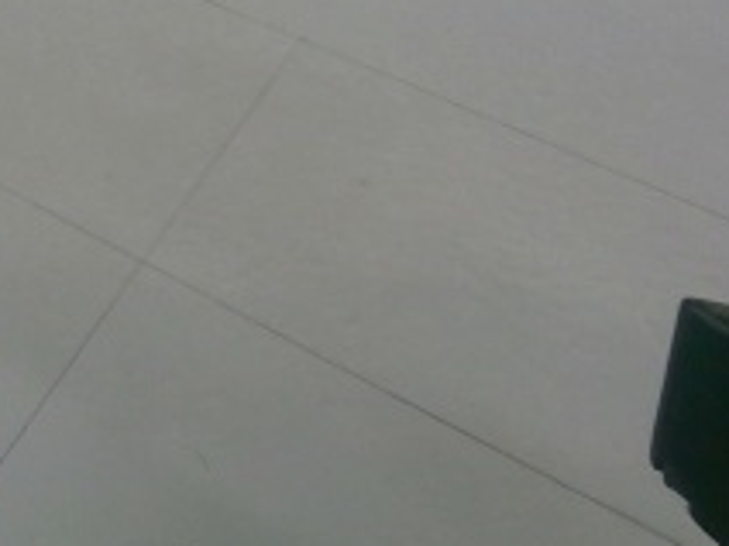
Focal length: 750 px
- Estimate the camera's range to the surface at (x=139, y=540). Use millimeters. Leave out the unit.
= 172
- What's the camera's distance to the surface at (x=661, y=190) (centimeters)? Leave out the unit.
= 23.5
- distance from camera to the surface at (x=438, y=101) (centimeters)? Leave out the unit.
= 24.0
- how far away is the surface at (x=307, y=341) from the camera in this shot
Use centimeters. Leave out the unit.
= 20.0
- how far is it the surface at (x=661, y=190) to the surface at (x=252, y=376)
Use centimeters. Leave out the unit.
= 13.2
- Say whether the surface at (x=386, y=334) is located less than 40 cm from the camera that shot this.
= yes
